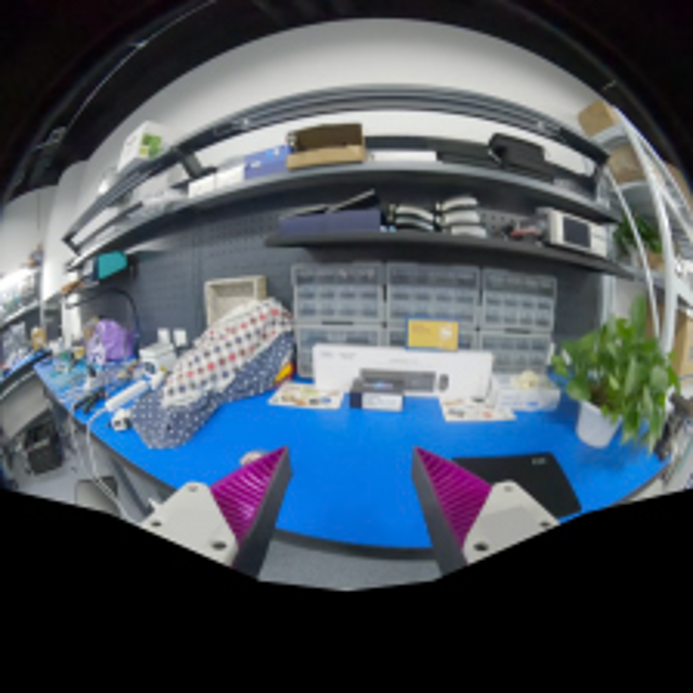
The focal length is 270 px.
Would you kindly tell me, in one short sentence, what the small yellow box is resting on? The yellow box is on top of the long white box.
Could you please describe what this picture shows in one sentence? A fisheye view of a workshop shows a gripper with two magenta ribbed fingers in front of a blue-topped workbench that holds boxes, cloth and a potted plant, with loaded shelves above.
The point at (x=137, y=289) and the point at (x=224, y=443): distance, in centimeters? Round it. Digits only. 131
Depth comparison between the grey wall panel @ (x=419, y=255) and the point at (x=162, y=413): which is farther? grey wall panel @ (x=419, y=255)
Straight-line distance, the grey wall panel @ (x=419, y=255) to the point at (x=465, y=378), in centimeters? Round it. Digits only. 45
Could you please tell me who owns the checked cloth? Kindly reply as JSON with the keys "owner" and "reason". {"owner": null, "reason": "The photo doesn't show who owns the cloth, so I can't tell."}
